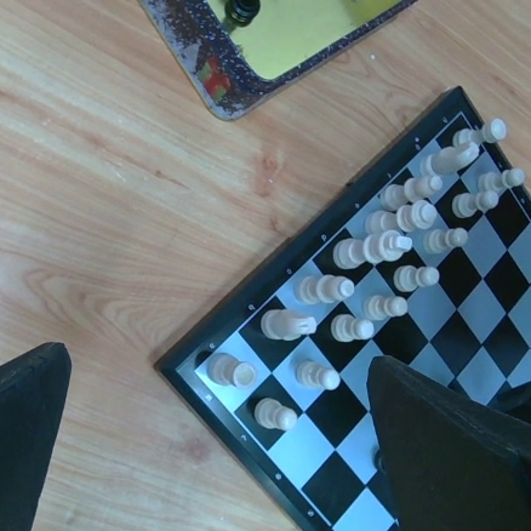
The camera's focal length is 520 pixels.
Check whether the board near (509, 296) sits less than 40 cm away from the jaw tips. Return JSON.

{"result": true}

